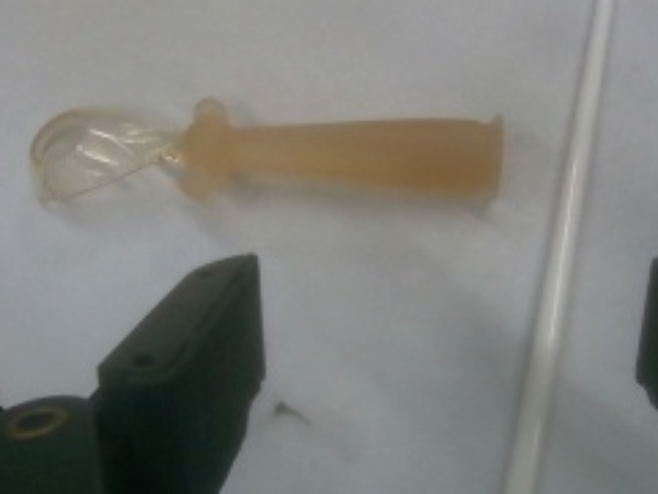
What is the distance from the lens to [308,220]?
0.157m

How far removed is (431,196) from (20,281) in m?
0.110

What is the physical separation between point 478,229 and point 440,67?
49 mm

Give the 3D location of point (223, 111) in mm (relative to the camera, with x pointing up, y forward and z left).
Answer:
(35, 158, 27)

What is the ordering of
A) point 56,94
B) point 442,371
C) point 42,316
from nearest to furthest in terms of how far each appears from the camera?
point 442,371 < point 42,316 < point 56,94

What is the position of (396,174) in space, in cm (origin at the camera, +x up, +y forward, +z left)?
(1.8, 14.4, -1.7)

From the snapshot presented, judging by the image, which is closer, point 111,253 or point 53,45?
point 111,253

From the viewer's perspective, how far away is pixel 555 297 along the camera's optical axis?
0.140 meters

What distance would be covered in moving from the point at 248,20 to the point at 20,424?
0.141 metres

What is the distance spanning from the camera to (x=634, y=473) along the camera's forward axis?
0.126 m

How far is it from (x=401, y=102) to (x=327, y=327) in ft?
0.212

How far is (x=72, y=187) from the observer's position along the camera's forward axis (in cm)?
17.1

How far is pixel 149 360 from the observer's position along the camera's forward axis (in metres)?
0.071

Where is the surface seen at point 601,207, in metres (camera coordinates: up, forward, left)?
(0.010, 0.145, -0.069)

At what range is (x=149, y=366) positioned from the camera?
2.75 inches

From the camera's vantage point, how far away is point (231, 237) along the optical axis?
0.524 ft

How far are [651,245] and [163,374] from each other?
12.2 centimetres

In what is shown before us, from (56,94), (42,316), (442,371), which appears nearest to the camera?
(442,371)

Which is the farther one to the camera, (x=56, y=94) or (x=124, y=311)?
(x=56, y=94)

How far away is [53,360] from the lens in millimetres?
158

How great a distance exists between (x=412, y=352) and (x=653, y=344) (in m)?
0.063

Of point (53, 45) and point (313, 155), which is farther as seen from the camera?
point (53, 45)

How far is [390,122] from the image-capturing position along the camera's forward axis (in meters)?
0.148
